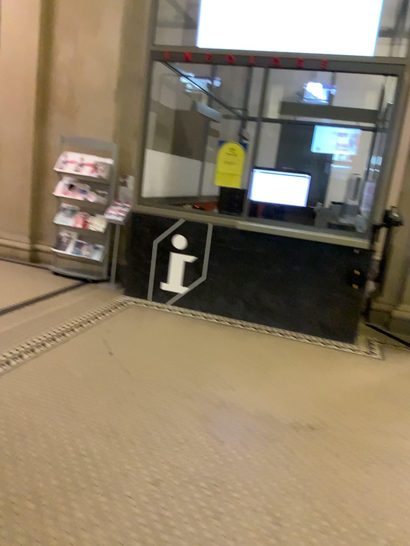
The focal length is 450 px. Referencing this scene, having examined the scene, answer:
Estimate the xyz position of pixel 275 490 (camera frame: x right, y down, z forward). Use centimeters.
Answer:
(33, 103, 209)

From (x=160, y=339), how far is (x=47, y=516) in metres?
2.09

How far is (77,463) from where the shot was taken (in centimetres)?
212

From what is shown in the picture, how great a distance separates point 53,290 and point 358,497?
358 centimetres

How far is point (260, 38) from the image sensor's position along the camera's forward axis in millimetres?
4484

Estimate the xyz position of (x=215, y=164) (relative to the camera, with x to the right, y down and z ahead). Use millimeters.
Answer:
(114, -1026, 4512)

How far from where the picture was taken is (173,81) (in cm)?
442

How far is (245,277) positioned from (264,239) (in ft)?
1.39

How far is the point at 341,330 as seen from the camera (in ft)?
13.9

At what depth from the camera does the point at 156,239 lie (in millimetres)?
4703

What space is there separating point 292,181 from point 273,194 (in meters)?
0.22

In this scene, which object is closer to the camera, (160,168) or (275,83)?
(275,83)

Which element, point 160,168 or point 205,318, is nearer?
point 205,318

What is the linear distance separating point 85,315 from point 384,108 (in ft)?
10.6

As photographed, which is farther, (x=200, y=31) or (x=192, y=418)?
(x=200, y=31)

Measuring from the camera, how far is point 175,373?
126 inches

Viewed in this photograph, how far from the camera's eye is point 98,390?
281 centimetres

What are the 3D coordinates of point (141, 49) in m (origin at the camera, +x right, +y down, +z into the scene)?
(-0.65, -2.23, 4.63)

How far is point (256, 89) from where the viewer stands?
4375 mm

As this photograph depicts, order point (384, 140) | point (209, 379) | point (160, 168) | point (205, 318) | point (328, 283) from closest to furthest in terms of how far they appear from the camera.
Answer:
point (209, 379)
point (384, 140)
point (328, 283)
point (205, 318)
point (160, 168)

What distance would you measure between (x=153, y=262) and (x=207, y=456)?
2.72 metres

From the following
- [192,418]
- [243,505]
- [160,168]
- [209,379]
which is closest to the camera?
[243,505]

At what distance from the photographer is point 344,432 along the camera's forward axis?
2.67m
